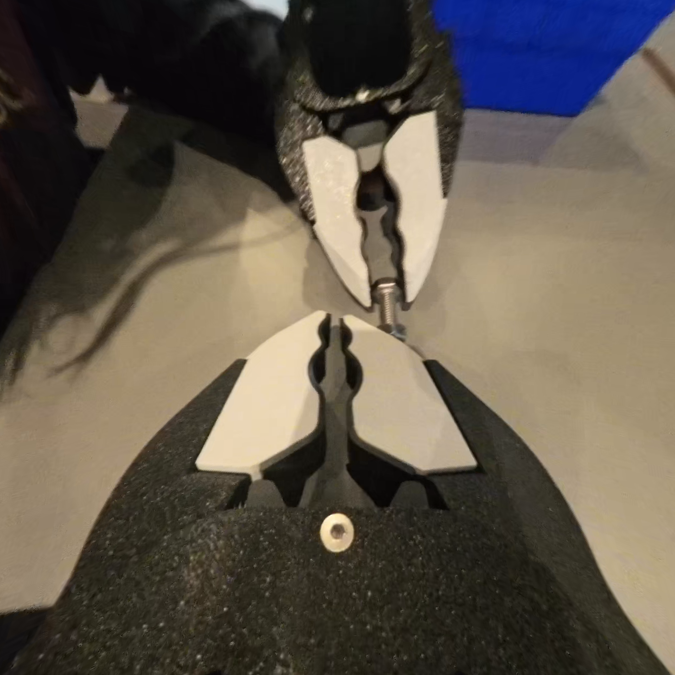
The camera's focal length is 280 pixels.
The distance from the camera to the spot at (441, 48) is 13 cm.
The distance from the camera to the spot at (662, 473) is 16 cm.
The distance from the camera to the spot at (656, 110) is 31 cm.
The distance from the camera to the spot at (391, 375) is 9 cm.
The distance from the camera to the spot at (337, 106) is 14 cm.
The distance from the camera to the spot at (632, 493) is 15 cm.
